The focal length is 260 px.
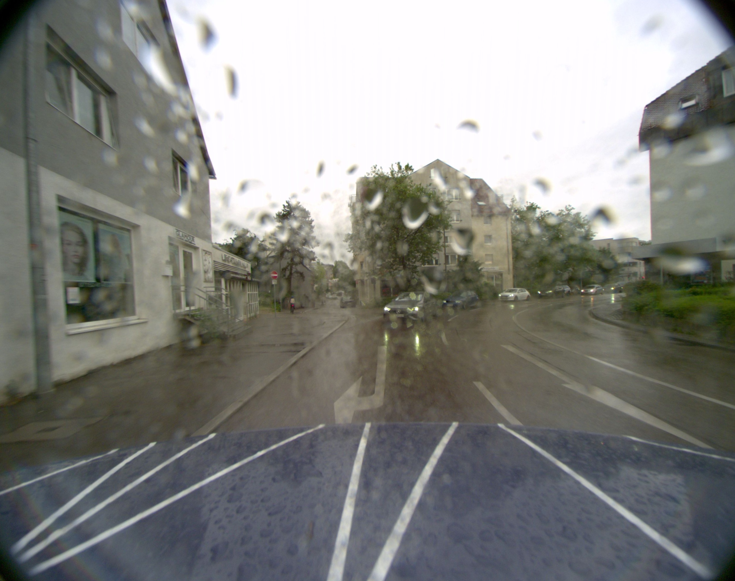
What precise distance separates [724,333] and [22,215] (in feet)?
49.1

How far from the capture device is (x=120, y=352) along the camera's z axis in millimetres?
5716

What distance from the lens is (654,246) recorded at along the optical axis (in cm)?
1412

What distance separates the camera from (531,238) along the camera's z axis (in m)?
41.3

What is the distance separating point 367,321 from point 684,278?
16.8 m

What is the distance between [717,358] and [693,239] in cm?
1105

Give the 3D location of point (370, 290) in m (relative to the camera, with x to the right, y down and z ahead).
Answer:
(0.15, -0.31, 32.34)

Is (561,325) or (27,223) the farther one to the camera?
(561,325)

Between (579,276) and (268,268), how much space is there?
55581 millimetres

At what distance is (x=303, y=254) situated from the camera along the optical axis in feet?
134

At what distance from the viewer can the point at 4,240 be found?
3704mm

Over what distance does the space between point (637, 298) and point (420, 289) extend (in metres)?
16.1

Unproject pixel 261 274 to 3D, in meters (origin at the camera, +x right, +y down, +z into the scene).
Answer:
(-16.81, -2.98, 40.55)

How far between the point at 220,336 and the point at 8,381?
14.2 ft

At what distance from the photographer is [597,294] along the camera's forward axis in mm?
38114

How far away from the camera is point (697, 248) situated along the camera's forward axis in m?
12.5

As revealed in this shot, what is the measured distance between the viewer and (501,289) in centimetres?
3588

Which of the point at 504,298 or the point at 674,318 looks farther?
the point at 504,298

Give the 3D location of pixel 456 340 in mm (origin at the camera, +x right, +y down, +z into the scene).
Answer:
(2925, 1577, 8668)

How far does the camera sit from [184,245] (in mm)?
8791

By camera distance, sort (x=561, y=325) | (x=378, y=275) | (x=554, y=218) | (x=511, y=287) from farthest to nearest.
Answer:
(x=554, y=218) > (x=511, y=287) > (x=378, y=275) > (x=561, y=325)

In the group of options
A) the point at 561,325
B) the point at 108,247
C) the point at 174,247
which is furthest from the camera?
the point at 561,325

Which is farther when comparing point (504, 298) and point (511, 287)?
point (511, 287)
